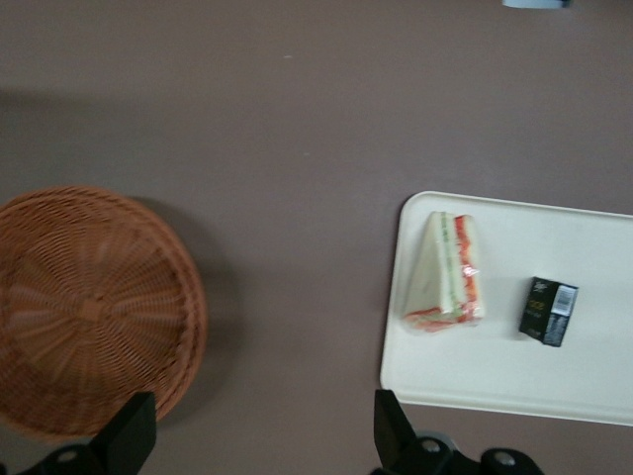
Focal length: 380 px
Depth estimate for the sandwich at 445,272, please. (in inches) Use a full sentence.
The picture puts the sandwich at 445,272 at a depth of 16.5 inches.
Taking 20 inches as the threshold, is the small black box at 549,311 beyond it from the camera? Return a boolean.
False
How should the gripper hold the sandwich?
Gently, without squashing it
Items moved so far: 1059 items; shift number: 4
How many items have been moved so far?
So far, 1059 items have been moved.
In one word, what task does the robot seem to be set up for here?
Sorting
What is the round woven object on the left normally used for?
Holding or serving items
